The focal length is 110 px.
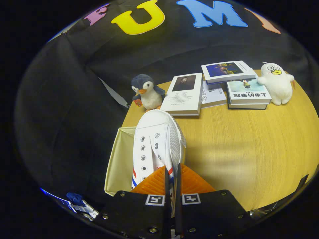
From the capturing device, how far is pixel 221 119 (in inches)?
14.41

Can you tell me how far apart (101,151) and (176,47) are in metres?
1.096

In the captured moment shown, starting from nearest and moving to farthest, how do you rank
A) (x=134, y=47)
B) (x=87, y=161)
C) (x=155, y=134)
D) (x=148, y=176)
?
(x=148, y=176) → (x=155, y=134) → (x=134, y=47) → (x=87, y=161)

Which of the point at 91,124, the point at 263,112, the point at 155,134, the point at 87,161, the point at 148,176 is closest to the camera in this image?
the point at 148,176

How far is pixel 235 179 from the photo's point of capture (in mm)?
223

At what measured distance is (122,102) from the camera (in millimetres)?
1105

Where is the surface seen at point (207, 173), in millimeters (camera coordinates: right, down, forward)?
(149, 197, 283)

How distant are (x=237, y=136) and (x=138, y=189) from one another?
357mm

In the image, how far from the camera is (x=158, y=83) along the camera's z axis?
83.1cm

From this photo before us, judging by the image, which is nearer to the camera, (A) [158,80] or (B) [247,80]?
(B) [247,80]

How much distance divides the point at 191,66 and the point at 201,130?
1.743ft

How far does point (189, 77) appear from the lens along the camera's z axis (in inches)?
20.31

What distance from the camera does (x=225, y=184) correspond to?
0.231m

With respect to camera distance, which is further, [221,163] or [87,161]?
[87,161]

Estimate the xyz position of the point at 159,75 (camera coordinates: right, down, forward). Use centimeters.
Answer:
(-0.5, -38.3, 76.1)

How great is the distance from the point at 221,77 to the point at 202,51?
0.327 m

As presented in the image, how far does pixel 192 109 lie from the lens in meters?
0.378

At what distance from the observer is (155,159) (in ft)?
0.463

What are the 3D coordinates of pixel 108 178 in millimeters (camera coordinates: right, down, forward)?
(-158, 195, 249)

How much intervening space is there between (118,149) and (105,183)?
138mm

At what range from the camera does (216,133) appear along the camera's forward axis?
34.8cm

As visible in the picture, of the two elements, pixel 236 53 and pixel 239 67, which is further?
pixel 236 53

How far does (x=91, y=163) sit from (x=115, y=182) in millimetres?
671
